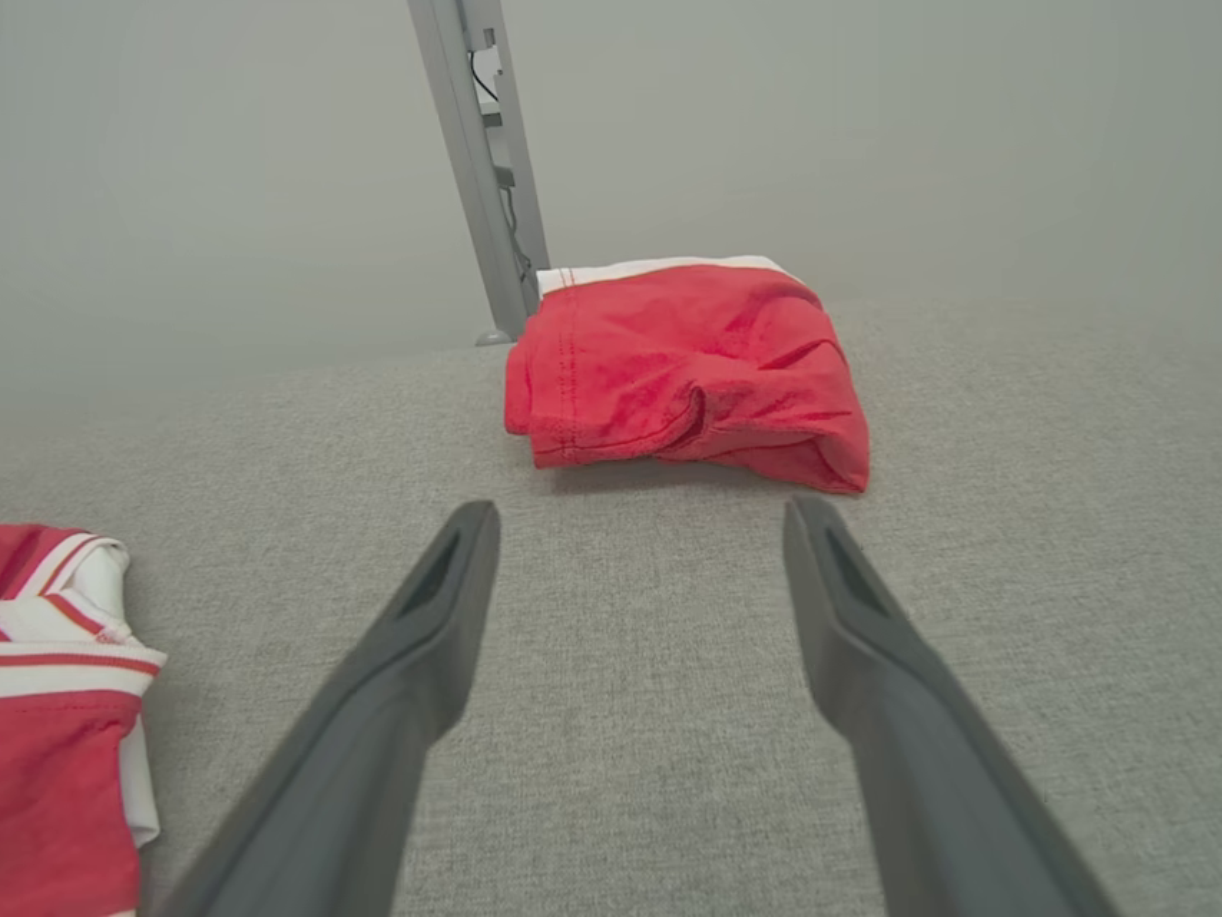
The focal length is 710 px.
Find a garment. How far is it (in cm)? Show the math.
Location: (679, 363)
Edges: (512, 350), (850, 379)
Apparent size = sqrt((850 - 512)^2 + (379 - 350)^2) = 339 px
True size: about 14.0 cm
Depth = focal length * true size / apparent size = 710 * 14.0 / 339 = 29.3 cm
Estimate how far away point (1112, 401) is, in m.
0.306
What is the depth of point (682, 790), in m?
0.182
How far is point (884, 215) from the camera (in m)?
0.670
